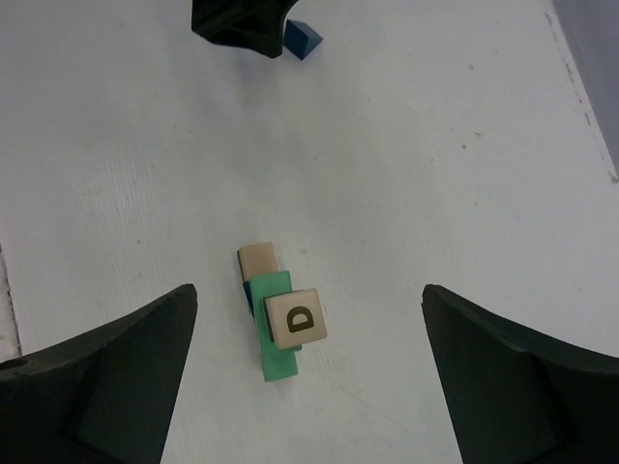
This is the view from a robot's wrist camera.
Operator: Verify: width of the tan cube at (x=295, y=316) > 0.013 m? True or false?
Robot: True.
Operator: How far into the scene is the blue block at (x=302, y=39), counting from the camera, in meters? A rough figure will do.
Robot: It's 0.40 m away.
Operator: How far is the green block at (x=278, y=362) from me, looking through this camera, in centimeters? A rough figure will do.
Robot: That's 33 cm.
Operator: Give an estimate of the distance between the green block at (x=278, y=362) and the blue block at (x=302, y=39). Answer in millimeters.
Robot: About 324 mm.
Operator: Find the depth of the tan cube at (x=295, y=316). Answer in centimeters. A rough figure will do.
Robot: The tan cube at (x=295, y=316) sits about 22 cm away.
